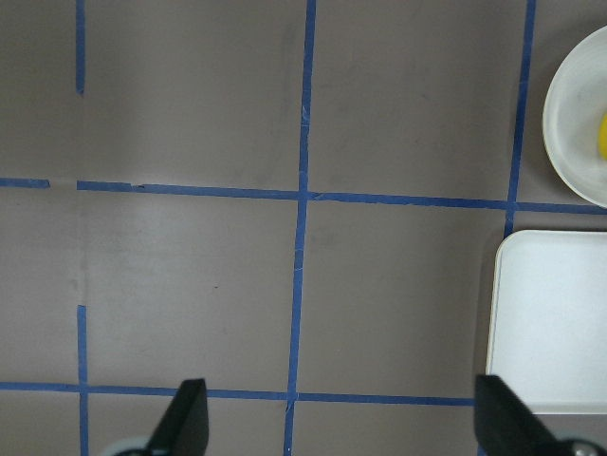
Operator: What's the camera depth reading for the spot at pixel [98, 211]?
Robot: 0.493 m.
Operator: Estimate depth: the spot at pixel [95, 61].
Robot: 0.471 m.
Operator: Length of the straight line joining the spot at pixel [121, 370] and the spot at pixel [295, 153]?
Robot: 0.326 m.
Operator: How far apart are the spot at pixel [529, 368] and the spot at pixel [87, 348] in real space, point to point?
Robot: 0.525 m.
